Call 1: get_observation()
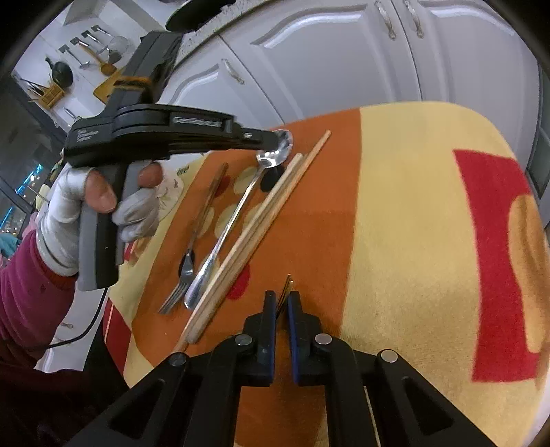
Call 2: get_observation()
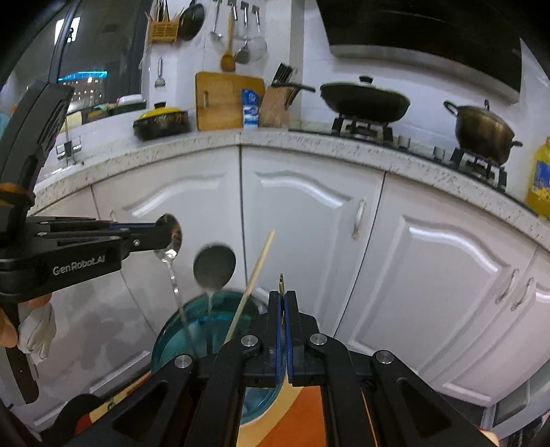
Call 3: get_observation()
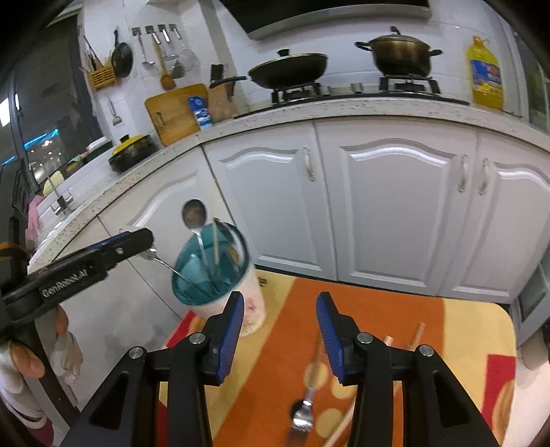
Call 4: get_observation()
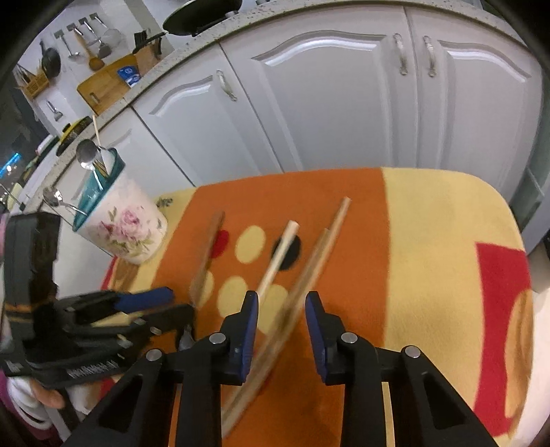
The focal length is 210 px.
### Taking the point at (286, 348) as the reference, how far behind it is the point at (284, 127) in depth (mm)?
403 mm

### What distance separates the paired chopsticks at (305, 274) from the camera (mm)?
165 mm

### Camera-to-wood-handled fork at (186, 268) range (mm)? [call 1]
204 mm

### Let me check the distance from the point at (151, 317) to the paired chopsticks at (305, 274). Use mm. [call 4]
121 mm

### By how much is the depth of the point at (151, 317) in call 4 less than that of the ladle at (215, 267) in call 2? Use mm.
48 mm

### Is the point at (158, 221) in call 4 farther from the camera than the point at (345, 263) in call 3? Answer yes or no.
No

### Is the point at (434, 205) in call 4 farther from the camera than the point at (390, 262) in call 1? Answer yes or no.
Yes

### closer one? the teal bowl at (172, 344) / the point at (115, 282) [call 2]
The teal bowl at (172, 344)

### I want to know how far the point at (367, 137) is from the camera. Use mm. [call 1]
167 mm

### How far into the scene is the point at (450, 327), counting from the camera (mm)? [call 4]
102 mm

